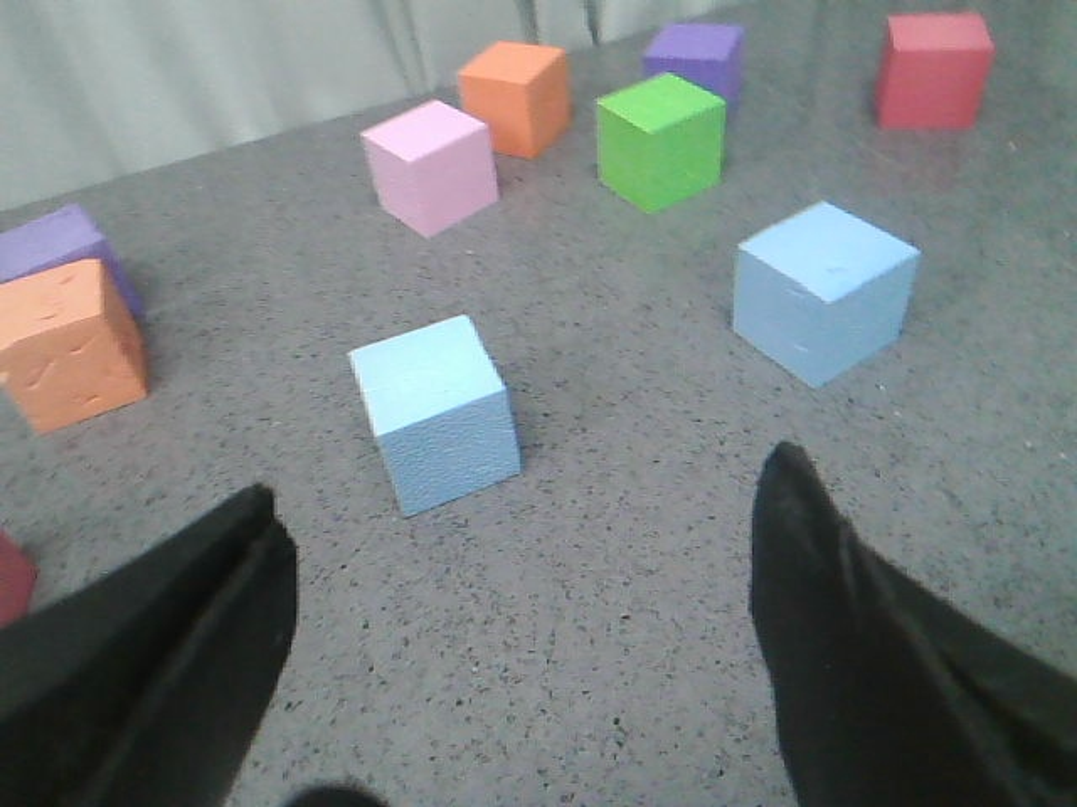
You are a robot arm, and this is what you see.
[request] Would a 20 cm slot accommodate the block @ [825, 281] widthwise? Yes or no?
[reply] Yes.
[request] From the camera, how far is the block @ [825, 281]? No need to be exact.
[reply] 15 in.
